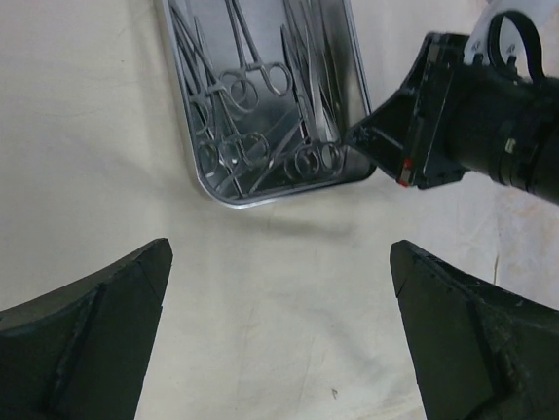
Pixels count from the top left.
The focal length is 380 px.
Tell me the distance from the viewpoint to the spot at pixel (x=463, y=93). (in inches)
9.1 inches
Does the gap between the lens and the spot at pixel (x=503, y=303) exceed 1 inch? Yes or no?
yes
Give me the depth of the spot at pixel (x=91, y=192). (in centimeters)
25.8 centimeters
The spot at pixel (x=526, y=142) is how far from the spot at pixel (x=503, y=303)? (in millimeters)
154 millimeters
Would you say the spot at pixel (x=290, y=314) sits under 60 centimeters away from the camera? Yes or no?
yes
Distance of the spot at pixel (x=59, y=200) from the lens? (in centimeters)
24.9 centimeters
